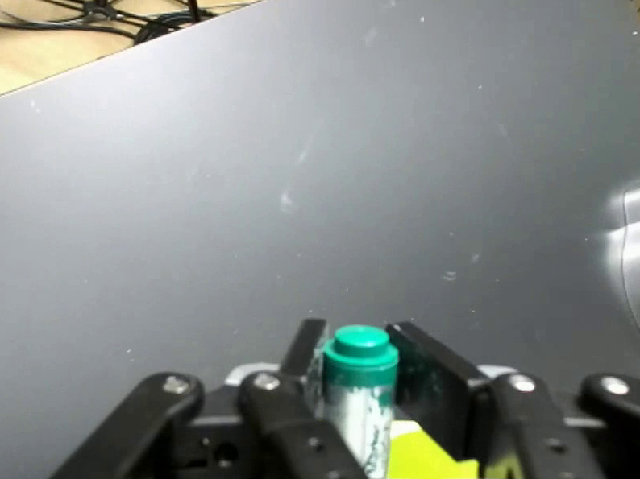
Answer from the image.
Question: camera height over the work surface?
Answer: It's 306 millimetres up.

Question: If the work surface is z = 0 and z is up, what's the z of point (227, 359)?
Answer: It's 0 millimetres up.

